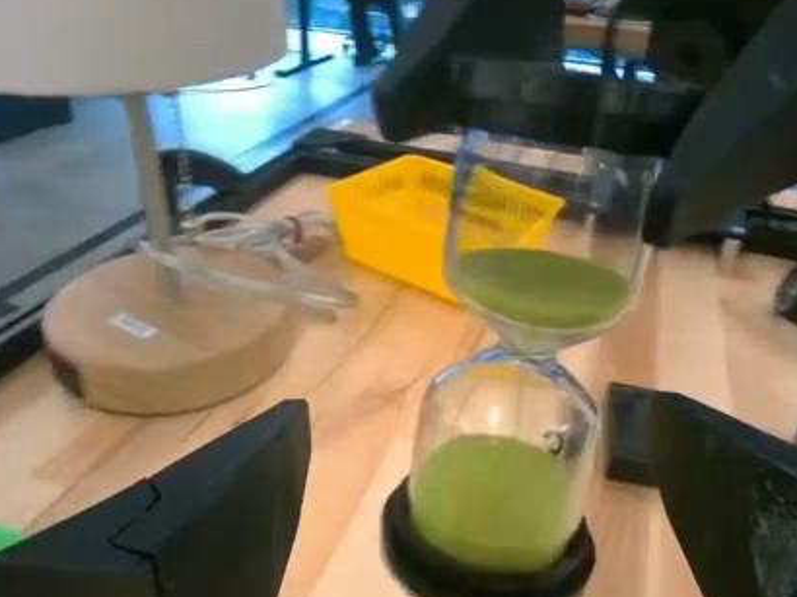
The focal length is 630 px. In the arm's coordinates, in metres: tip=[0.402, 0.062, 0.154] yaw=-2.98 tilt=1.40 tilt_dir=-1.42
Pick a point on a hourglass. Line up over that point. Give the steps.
Hourglass: at (488, 545)
Where the gripper would land: (487, 425)
Offset right in the picture ≈ 0.002 m
Offset up in the picture ≈ -0.009 m
Picture right, in the arm's axes = (cos(yaw), sin(yaw)) = (cos(-2.98), sin(-2.98)) = (-0.987, -0.161)
Picture up, in the arm's axes = (-sin(yaw), cos(yaw)) = (0.161, -0.987)
Move = offset right * picture right + offset up * picture up = 0.002 * (-0.987, -0.161) + (-0.009) * (0.161, -0.987) = (-0.003, 0.009) m
New position = tip + move = (0.402, 0.062) + (-0.003, 0.009) = (0.399, 0.071) m
Length of the move = sqrt((-0.003)^2 + 0.009^2) = 0.009 m
Lined up already (within 0.02 m)? 0.009 < 0.02, so yes
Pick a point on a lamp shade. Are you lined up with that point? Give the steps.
Lamp shade: at (43, 24)
Where the gripper would land: (487, 425)
Offset right in the picture ≈ -0.160 m
Offset up in the picture ≈ 0.171 m
Picture right, in the arm's axes = (cos(yaw), sin(yaw)) = (cos(-2.98), sin(-2.98)) = (-0.987, -0.161)
Picture up, in the arm's axes = (-sin(yaw), cos(yaw)) = (0.161, -0.987)
Move = offset right * picture right + offset up * picture up = -0.160 * (-0.987, -0.161) + 0.171 * (0.161, -0.987) = (0.185, -0.143) m
New position = tip + move = (0.402, 0.062) + (0.185, -0.143) = (0.587, -0.081) m
Length of the move = sqrt(0.185^2 + (-0.143)^2) = 0.234 m
Lined up (within 0.02 m)? 0.234 >= 0.02, so no
